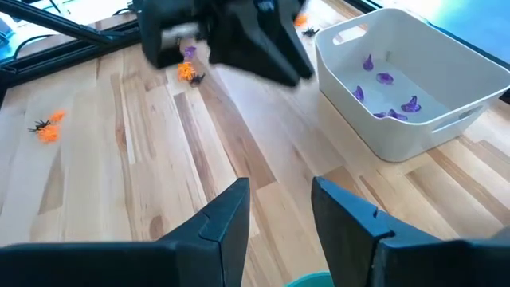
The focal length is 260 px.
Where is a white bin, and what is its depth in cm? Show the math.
Pixel: (440, 72)
Edge pixels: (353, 19), (461, 132)
Size in pixels = √((461 - 353)² + (132 - 19)²) = 156 px
Physical size ≈ 20.2 cm
Depth = focal length · physical size / size in pixels = 260 · 20.2 / 156 = 33.7 cm
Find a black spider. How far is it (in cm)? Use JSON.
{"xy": [307, 33], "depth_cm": 50.1}
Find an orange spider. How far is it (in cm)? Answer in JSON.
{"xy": [186, 70], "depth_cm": 47.5}
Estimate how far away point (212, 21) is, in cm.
19.9
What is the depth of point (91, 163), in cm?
37.9
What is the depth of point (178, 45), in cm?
19.8
